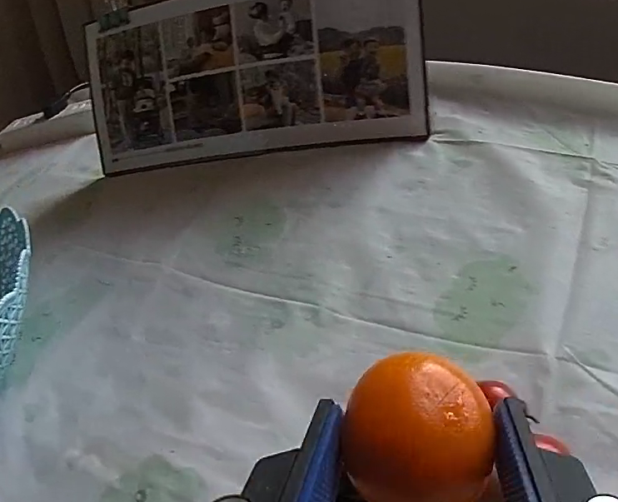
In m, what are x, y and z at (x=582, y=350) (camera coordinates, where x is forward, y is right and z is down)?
(0.205, 0.122, 0.045)

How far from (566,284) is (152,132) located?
13.93 inches

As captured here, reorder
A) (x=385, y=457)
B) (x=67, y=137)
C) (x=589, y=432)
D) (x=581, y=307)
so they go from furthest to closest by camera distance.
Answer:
(x=67, y=137)
(x=581, y=307)
(x=589, y=432)
(x=385, y=457)

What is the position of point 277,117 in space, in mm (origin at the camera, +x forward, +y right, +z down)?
(406, -28, -107)

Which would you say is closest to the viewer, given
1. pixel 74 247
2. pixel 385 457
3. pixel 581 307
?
pixel 385 457

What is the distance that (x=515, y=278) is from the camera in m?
0.251

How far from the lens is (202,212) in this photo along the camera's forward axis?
0.362 meters

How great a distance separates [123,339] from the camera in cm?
27.5

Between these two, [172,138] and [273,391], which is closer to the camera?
[273,391]

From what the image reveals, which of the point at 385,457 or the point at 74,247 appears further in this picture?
the point at 74,247

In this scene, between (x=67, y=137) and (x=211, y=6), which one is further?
(x=67, y=137)

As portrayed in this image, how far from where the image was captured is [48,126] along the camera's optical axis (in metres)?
0.576

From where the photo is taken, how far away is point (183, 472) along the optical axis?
20.1cm

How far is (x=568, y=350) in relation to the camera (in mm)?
208

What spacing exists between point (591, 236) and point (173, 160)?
337 millimetres

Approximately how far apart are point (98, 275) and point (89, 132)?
0.311 meters

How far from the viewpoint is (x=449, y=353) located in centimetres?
22.3

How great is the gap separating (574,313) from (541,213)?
0.085m

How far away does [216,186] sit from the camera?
38.9 centimetres

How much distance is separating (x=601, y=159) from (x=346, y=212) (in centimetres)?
18.9

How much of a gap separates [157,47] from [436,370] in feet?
1.277

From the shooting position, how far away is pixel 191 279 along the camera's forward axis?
304mm

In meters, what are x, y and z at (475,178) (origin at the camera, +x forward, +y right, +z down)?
(0.330, 0.110, -0.050)
